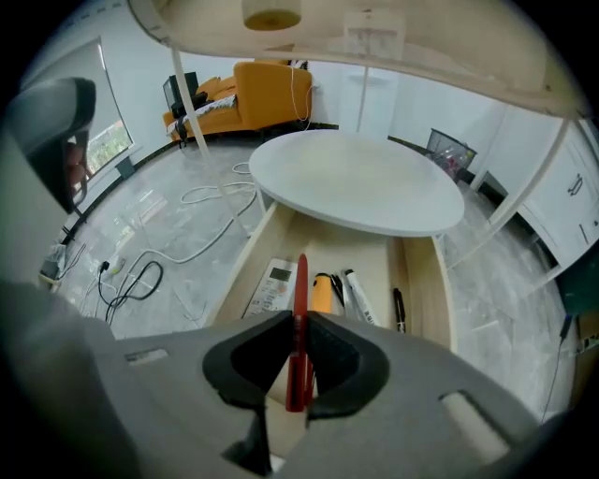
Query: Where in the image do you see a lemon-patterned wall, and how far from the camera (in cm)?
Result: I don't see a lemon-patterned wall.
Query: Let me check the distance from the spot at pixel (x=335, y=298) to the spot at pixel (x=240, y=251). (Unit: cm)
Result: Around 27.1 cm
Query: Estimate depth: the orange marker seen at (x=321, y=294). (Unit: cm)
Result: Around 16.5 cm
Query: At which pixel can you see the white remote, and how far away, in cm?
Result: (x=271, y=285), 18.3 cm
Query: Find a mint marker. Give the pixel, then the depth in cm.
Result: No mint marker in view, so I can't say.
